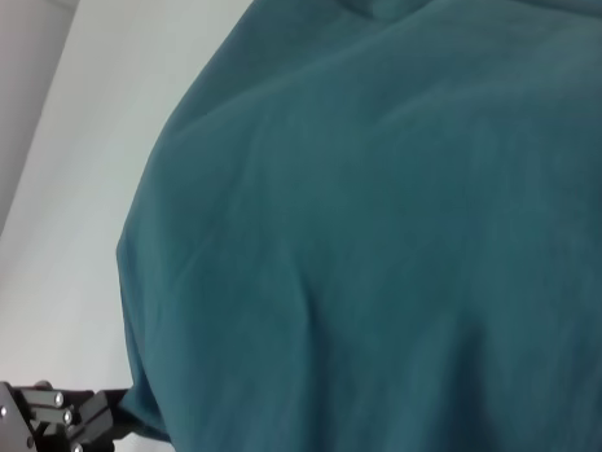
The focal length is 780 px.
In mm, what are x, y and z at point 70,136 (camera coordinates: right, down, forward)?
(-197, -76, 671)

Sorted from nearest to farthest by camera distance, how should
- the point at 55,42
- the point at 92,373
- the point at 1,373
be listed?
the point at 92,373, the point at 1,373, the point at 55,42

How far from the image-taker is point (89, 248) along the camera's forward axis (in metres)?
0.570

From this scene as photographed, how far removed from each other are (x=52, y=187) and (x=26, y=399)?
0.361 meters

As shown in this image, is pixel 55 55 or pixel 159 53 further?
pixel 55 55

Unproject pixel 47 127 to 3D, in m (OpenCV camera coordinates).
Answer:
(-0.235, -0.091, 0.728)

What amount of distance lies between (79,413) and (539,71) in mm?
219

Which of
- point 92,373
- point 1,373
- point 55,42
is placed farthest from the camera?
point 55,42

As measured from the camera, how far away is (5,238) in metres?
0.731

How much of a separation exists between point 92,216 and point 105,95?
109 mm

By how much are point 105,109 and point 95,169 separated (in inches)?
2.03

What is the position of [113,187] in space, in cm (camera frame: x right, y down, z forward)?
(-13.6, -2.8, 56.7)

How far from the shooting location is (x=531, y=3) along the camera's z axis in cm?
28.7

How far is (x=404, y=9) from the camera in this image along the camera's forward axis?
32.9 centimetres

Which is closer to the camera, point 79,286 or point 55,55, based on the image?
point 79,286

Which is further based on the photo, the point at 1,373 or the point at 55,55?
the point at 55,55

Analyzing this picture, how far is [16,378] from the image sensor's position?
611 millimetres

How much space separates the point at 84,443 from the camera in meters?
0.311

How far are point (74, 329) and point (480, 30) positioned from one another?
0.374 m

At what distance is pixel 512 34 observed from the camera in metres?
0.282

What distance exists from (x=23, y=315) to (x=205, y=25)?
0.286 metres

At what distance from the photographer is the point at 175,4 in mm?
569

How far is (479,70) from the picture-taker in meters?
0.282
